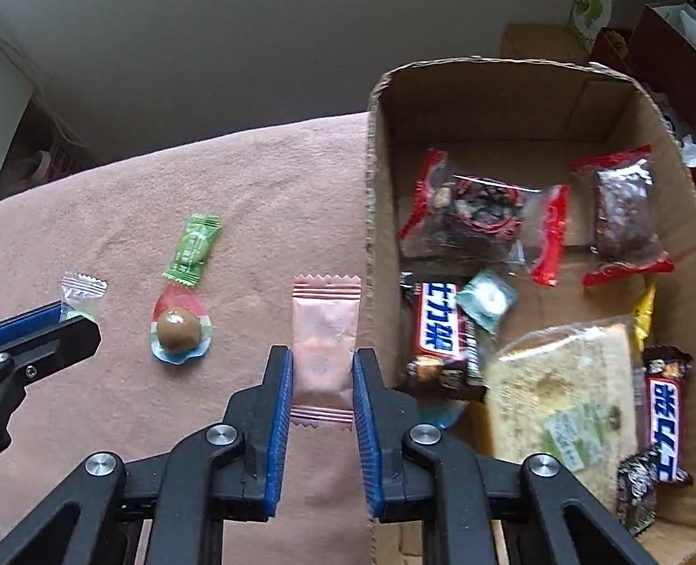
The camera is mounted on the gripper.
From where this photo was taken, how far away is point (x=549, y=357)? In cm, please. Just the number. 15.5
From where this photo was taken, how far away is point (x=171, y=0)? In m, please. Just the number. 0.477
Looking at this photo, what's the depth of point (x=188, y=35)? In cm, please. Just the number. 55.9
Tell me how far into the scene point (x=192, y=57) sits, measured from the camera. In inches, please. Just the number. 24.0
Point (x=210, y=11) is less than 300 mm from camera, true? Nope
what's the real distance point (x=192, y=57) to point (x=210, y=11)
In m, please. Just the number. 0.113
